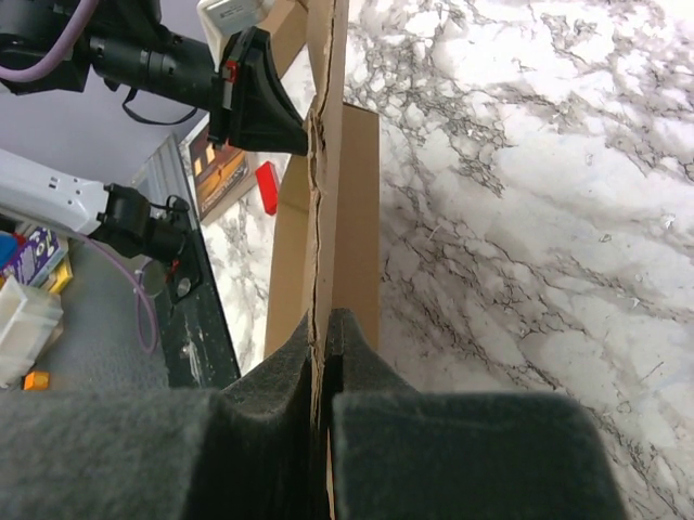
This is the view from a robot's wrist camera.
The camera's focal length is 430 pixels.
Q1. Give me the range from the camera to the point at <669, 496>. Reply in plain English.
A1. I'd say 11.2 inches.

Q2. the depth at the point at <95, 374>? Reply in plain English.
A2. I'd estimate 29.0 inches.

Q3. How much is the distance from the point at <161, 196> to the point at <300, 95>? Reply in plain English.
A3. Approximately 13.7 inches.

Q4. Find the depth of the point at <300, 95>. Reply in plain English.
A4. Maybe 26.2 inches.

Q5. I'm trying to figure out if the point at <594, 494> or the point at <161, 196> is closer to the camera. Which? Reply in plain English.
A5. The nearer one is the point at <594, 494>.

